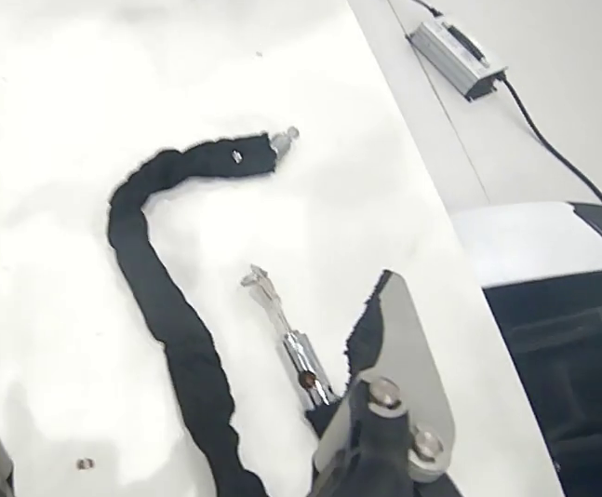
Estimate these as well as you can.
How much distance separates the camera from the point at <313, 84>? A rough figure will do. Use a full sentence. The point at <313, 84> lies at roughly 42 centimetres from the camera.
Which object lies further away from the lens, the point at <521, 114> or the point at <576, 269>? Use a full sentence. Ranking the point at <521, 114> and the point at <576, 269> by depth, the farther comes out as the point at <521, 114>.
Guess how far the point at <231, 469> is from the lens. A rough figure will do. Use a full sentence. The z-distance from the camera to the point at <231, 469> is 23 centimetres.
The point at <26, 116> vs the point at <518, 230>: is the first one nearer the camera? Yes
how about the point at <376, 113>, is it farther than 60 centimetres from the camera No
